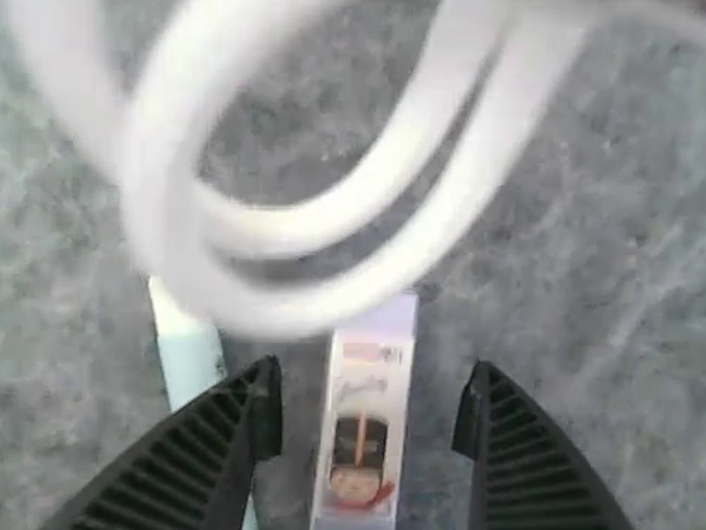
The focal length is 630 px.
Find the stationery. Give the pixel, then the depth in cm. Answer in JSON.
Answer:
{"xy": [356, 478], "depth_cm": 11.8}

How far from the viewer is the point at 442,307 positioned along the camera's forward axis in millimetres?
132

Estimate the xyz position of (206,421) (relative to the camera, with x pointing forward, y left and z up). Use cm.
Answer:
(10.9, 2.5, -2.7)

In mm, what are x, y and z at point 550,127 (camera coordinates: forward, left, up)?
(134, -41, 29)

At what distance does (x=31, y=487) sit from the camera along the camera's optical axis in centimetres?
12.8

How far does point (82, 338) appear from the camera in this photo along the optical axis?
5.07 inches

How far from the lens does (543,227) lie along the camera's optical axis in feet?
0.438

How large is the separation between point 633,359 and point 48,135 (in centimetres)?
12.9

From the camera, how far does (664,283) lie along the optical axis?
0.441 ft

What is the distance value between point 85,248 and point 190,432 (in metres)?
0.049

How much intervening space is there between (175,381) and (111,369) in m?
0.016

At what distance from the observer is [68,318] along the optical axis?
0.423 ft

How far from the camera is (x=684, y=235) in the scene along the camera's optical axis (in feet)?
0.442

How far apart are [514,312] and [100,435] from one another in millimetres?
89

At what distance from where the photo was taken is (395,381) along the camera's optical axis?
0.391 ft
